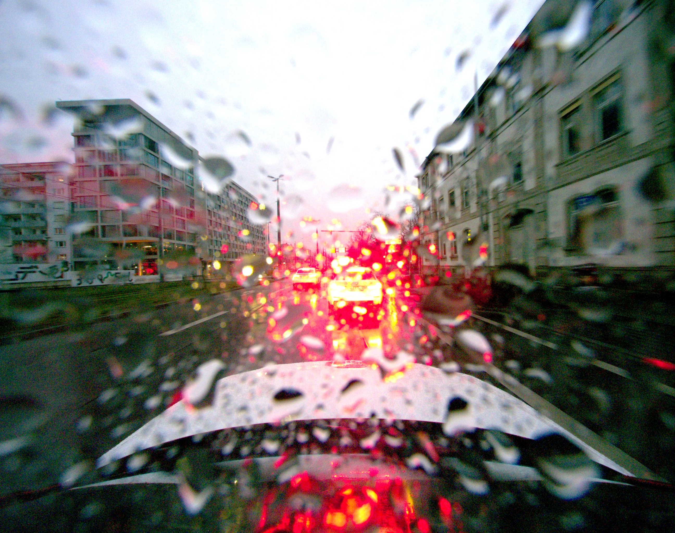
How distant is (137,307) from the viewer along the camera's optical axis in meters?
9.41

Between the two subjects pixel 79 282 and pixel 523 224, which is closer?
pixel 523 224

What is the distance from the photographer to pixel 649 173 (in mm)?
7712

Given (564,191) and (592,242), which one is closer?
(592,242)

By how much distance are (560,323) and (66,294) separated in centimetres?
2921

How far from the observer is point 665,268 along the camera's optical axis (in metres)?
7.45

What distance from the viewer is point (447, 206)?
23139mm

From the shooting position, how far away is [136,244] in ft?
183

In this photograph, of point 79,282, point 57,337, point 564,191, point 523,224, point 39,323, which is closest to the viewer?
point 57,337

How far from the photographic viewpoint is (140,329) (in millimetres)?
6266

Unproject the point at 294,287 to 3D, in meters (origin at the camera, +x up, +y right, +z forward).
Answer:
(-1.54, -3.30, 17.46)

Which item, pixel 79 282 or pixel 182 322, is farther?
pixel 79 282

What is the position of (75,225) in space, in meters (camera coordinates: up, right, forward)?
(7.97, -54.95, 51.94)

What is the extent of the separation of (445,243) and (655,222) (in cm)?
1600

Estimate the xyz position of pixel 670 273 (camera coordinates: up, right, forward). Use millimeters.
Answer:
(-256, 9501, 7310)

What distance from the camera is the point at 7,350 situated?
5067mm

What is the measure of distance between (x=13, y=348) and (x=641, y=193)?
55.7 feet

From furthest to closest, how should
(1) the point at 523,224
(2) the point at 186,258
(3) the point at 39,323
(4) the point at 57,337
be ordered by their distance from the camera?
(2) the point at 186,258 > (1) the point at 523,224 > (3) the point at 39,323 > (4) the point at 57,337

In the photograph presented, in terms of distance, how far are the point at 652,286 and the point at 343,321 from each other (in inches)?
375

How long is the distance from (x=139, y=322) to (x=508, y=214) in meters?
17.9

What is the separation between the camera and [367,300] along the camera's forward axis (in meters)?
7.65

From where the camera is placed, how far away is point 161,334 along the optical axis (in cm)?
592

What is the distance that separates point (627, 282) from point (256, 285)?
20.3m
